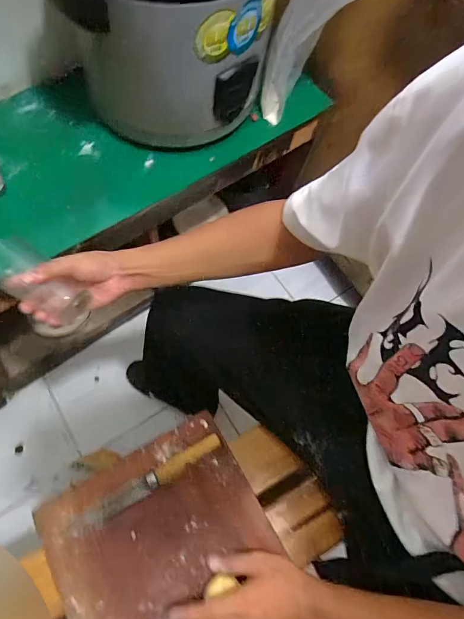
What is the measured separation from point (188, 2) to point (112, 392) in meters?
0.93

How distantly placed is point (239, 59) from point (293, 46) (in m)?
0.16

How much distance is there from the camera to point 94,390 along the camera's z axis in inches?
41.30

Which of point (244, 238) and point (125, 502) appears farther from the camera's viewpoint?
point (125, 502)

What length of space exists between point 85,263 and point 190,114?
1.341 feet

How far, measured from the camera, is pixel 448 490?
371 millimetres

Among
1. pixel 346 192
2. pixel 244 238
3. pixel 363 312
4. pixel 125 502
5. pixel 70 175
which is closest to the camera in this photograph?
pixel 346 192

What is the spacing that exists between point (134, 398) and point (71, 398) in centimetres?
18.0

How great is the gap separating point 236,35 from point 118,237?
0.40 meters

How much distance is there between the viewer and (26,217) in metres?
0.75

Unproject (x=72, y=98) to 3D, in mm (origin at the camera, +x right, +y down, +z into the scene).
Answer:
(-350, -456, 738)

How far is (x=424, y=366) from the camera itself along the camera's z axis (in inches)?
12.99

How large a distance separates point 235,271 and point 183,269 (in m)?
0.07

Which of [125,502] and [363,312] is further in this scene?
[125,502]

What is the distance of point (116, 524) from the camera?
507mm

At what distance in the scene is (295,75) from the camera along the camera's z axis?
2.485 feet

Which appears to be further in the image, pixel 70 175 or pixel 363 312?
pixel 70 175

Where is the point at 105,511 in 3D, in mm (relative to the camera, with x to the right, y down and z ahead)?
(-183, 279, 508)

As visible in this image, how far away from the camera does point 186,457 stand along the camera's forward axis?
52.9cm

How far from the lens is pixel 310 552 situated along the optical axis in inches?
21.55

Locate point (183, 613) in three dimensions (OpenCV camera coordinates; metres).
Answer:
(-0.065, 0.366, 0.460)

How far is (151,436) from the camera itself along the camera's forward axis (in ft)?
3.47

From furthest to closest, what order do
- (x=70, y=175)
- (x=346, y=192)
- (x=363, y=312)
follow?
1. (x=70, y=175)
2. (x=363, y=312)
3. (x=346, y=192)
